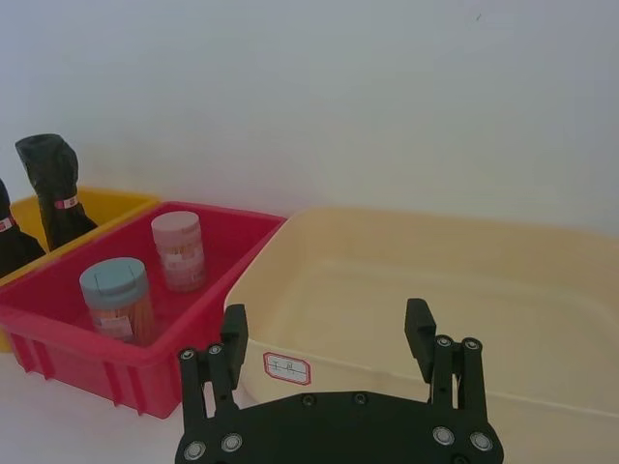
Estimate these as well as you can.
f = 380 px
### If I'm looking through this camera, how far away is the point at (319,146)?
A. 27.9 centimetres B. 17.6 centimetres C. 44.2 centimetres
C. 44.2 centimetres

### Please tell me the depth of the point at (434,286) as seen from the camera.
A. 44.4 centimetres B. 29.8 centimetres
A. 44.4 centimetres

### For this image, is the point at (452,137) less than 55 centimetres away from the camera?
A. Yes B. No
A. Yes

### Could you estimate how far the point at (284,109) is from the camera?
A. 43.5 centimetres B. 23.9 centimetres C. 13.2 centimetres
A. 43.5 centimetres

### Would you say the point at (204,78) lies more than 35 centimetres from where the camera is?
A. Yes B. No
A. Yes

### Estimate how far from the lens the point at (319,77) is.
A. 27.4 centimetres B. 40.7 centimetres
B. 40.7 centimetres

